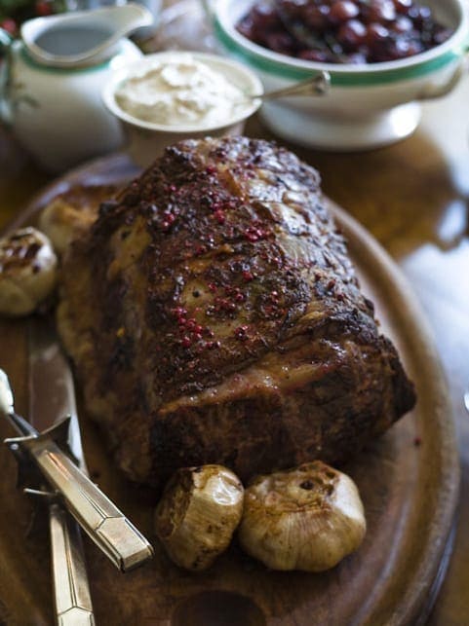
the roasted prime rib breadth: 16.7 cm
the charred garlic head seen at [302, 518] width, estimated: 6.4 cm
the roasted prime rib range from camera: 62.9 cm
distance from the charred garlic head seen at [302, 518] to the roasted prime rib seen at [225, 318]: 11.3 cm
width of the silver knife handle seen at [91, 506]: 1.9 cm
the white ceramic bowl seen at [169, 134] actual length: 10.3 cm
